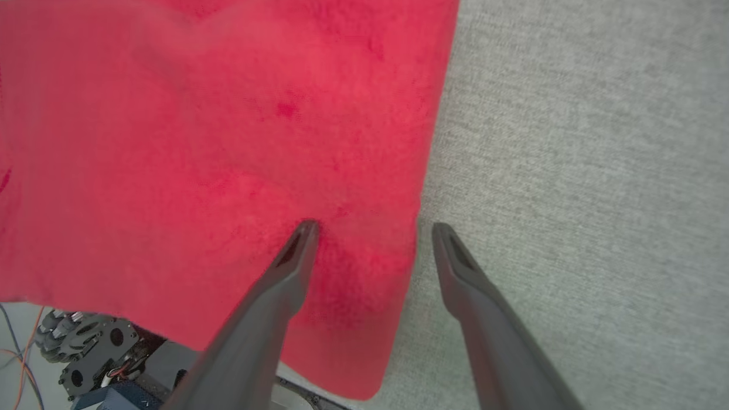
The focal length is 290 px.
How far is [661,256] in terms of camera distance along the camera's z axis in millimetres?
99

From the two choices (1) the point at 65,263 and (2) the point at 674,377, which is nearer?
(2) the point at 674,377

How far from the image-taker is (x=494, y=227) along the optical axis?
11.0cm

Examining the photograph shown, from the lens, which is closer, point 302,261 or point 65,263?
point 302,261

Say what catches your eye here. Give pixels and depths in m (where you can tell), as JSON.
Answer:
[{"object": "garment", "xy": [224, 139]}, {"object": "table", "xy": [575, 168], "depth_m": 0.103}]

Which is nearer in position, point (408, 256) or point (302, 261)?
point (302, 261)

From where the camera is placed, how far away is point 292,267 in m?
0.083

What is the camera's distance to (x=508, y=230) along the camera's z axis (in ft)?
0.357

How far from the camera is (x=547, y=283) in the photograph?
10.7cm

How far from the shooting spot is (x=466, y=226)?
0.112m

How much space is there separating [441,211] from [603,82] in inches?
2.90

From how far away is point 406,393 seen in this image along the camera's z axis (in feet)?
0.409

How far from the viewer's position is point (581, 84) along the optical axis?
0.332 feet

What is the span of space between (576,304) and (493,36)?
105 mm

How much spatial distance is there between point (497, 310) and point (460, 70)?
86mm

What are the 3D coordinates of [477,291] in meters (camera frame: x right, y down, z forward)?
(0.030, 0.023, 0.076)

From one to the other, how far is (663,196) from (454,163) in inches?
2.89

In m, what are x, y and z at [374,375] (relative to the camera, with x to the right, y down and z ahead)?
(0.004, 0.076, 0.127)
